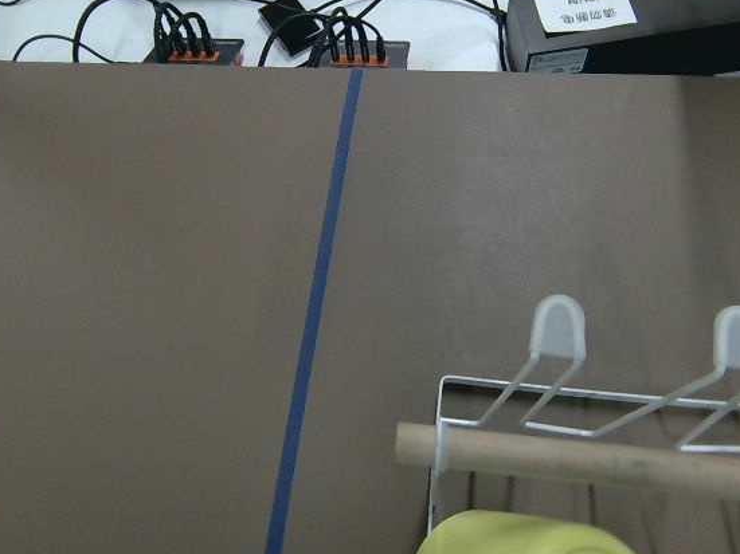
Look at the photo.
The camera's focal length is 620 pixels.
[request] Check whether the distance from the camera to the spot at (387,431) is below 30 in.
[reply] Yes
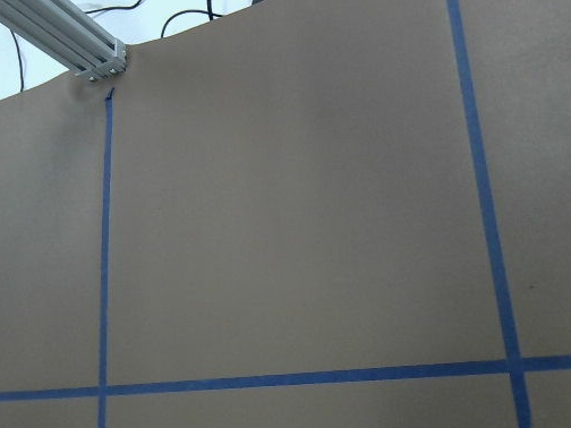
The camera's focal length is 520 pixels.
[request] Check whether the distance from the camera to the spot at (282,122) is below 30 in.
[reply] Yes
